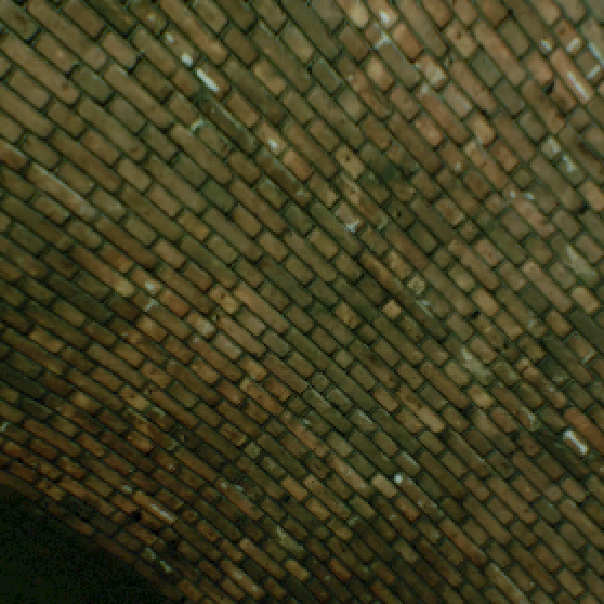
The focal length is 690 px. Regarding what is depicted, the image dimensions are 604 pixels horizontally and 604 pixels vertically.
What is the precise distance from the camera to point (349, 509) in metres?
3.84

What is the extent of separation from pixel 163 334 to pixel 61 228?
708mm

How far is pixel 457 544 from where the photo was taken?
12.3 ft

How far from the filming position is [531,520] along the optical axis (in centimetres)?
366

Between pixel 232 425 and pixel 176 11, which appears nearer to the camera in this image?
pixel 176 11

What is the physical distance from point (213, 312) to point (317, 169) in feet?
2.89

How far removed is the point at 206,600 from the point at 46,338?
181 cm

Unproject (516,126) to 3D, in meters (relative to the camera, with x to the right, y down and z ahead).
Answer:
(1.05, -0.82, 3.53)

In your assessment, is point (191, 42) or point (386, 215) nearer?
point (191, 42)

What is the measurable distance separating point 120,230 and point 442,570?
8.25ft

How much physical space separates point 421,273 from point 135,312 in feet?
4.87

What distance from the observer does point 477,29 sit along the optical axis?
341cm

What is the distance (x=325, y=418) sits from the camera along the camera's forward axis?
3.78 meters

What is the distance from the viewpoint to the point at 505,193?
11.8ft

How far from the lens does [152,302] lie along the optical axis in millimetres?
3559

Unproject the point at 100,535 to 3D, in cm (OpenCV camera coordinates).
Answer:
(-117, 137, 388)

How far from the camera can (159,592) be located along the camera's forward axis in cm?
396

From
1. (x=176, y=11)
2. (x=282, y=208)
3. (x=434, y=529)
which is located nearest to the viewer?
(x=176, y=11)

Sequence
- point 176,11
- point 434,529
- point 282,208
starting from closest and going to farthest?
point 176,11 → point 282,208 → point 434,529

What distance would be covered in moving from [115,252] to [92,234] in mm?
132

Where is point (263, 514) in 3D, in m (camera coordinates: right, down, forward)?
(-0.22, 1.24, 3.87)

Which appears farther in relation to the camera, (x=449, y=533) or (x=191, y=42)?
(x=449, y=533)

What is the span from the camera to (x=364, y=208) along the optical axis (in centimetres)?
357
